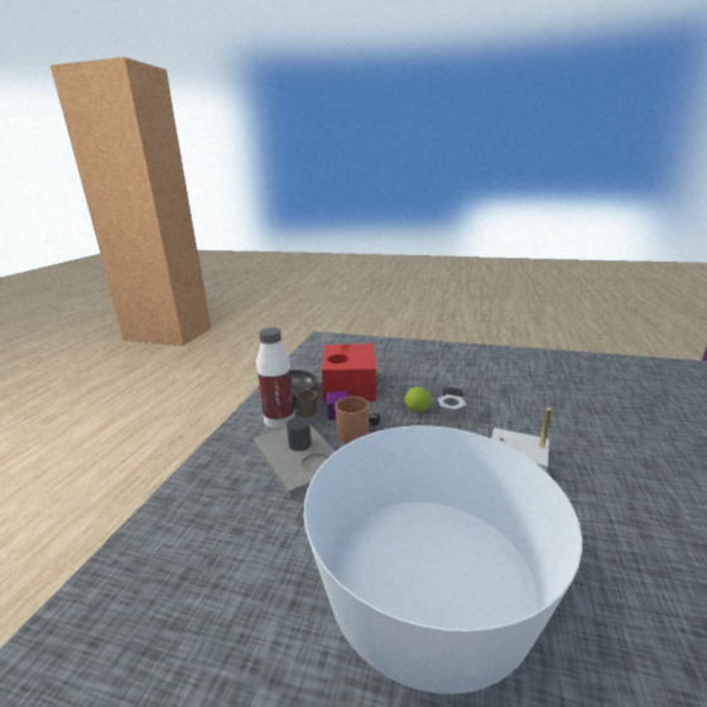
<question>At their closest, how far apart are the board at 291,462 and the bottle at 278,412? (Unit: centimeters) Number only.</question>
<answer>2</answer>
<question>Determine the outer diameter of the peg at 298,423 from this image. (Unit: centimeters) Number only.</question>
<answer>3</answer>
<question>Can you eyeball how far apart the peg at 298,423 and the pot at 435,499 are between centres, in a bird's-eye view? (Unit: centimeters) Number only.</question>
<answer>24</answer>
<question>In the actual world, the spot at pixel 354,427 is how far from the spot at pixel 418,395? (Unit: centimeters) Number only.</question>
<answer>12</answer>
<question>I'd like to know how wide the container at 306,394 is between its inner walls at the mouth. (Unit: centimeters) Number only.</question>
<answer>3</answer>
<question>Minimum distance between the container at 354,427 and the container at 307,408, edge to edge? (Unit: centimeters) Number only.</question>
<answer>6</answer>
